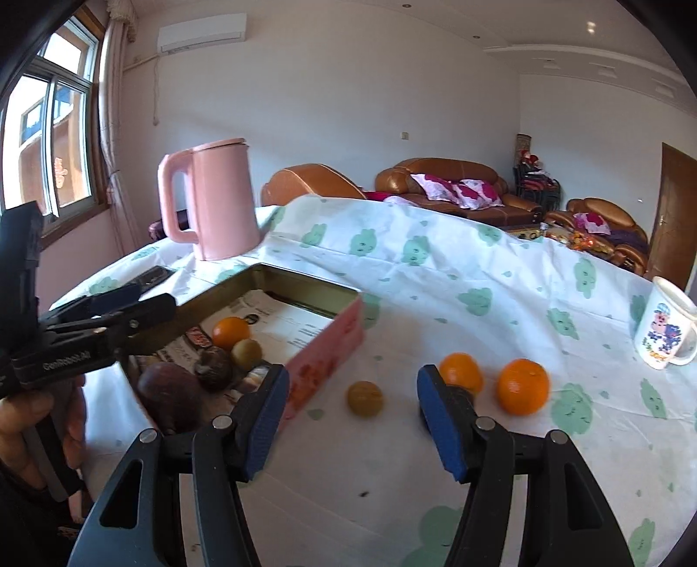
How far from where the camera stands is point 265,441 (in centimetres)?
7.4

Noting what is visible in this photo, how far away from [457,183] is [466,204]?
409 mm

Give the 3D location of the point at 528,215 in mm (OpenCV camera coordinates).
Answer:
(2147, -1040, 2628)

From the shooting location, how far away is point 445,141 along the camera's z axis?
2.795 meters

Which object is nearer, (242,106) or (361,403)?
(361,403)

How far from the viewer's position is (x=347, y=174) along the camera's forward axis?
2.514m

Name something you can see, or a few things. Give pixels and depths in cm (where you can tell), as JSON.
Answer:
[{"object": "white printed mug", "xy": [666, 331]}, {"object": "pink tin tray", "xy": [331, 344], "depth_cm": 20.5}, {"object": "small yellow-brown fruit", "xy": [364, 397], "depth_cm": 17.5}, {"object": "pink kettle", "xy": [213, 205], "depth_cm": 40.0}]

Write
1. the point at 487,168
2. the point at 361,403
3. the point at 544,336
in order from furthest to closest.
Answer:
1. the point at 487,168
2. the point at 544,336
3. the point at 361,403

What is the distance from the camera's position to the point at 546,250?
1.069 ft

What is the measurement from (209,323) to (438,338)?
24.2 cm

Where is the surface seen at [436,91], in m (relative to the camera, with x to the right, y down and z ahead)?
(1.026, -2.542, 2.405)

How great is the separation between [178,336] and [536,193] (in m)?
4.237

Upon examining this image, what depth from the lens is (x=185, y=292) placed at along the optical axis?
336 mm

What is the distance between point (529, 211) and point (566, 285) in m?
3.215

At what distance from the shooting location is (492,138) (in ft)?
10.022

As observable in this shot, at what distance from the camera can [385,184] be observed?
2506 millimetres

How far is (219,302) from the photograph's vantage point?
271 mm

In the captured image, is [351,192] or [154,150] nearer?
[351,192]
